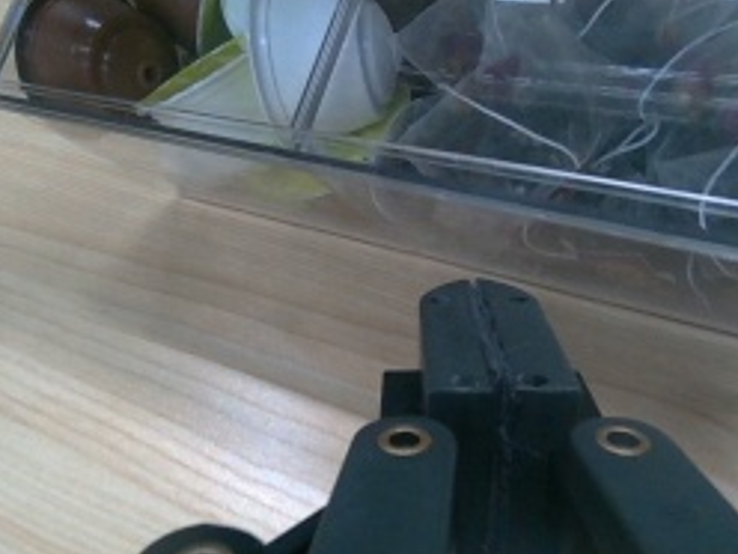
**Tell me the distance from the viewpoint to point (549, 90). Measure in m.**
about 0.153 metres

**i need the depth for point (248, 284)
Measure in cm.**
about 24.6 centimetres

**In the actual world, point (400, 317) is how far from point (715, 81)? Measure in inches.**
about 4.6 inches

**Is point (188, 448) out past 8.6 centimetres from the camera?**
yes

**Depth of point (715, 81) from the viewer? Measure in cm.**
about 14.7 centimetres

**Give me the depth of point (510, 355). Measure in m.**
about 0.087 metres

